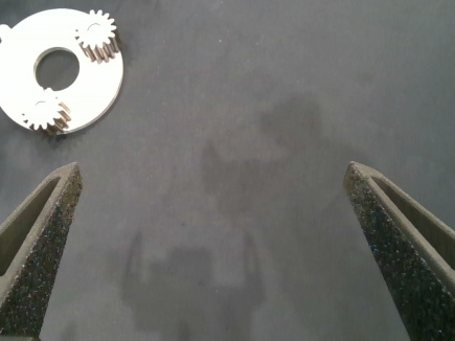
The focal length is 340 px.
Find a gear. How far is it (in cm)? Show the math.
Pixel: (96, 36)
Opposite edges: (83, 52), (114, 21)
Apparent size = √((114 − 83)² + (52 − 21)²) = 44 px
True size ≈ 4.4 cm
Depth = focal length × true size / apparent size = 340 × 4.4 / 44 = 34.0 cm
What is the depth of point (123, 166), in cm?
34.3
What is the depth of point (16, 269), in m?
0.078
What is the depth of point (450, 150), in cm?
33.4
